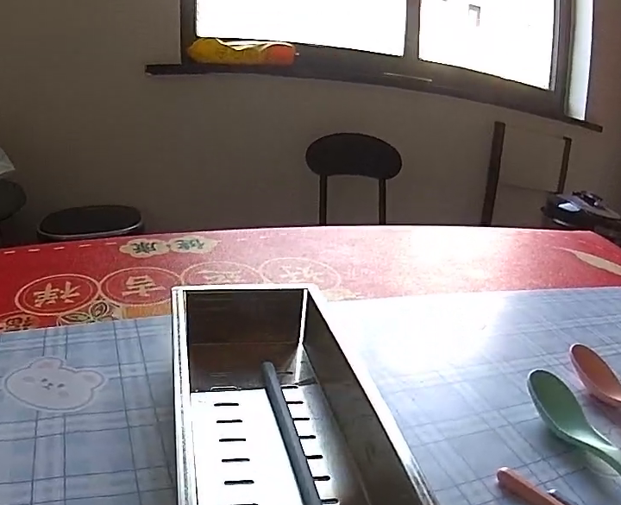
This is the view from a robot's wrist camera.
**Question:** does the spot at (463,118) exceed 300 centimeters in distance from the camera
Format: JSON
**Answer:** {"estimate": false}

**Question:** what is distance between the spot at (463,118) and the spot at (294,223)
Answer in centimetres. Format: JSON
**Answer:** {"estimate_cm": 61.5}

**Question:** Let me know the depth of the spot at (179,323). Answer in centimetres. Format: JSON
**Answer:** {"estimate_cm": 28.9}

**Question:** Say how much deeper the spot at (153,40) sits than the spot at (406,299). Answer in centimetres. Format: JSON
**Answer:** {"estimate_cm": 68.0}

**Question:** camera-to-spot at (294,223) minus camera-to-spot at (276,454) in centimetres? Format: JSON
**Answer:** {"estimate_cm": 115.4}

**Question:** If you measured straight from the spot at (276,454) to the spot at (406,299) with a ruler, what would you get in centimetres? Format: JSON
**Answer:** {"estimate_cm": 23.9}

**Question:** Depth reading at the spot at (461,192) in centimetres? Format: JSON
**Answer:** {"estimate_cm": 159.5}

